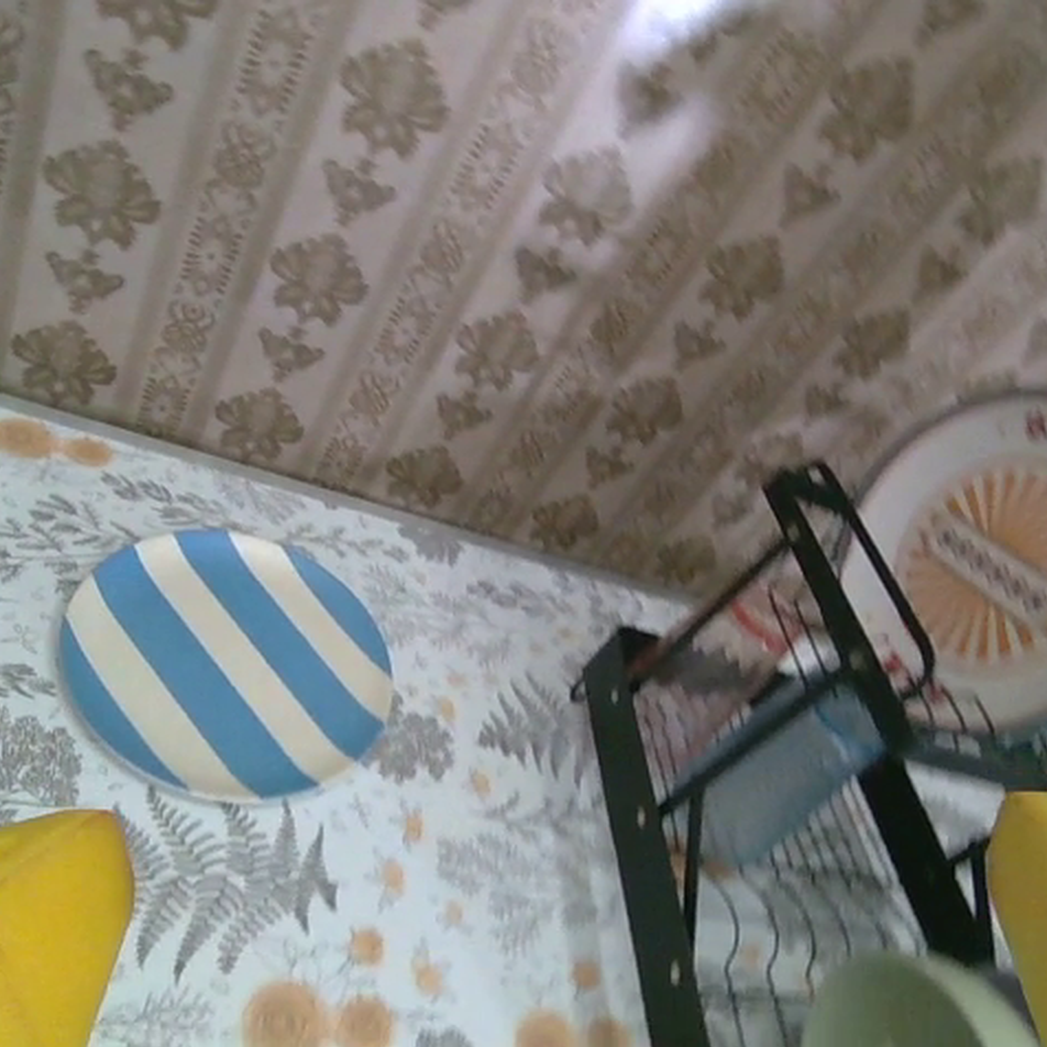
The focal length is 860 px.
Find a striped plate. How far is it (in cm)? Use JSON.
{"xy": [225, 665], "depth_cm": 52.8}
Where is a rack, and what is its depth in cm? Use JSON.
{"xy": [885, 880], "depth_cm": 70.3}
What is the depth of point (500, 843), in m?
0.55
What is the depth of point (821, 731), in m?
0.53
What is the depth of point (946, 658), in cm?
47.9
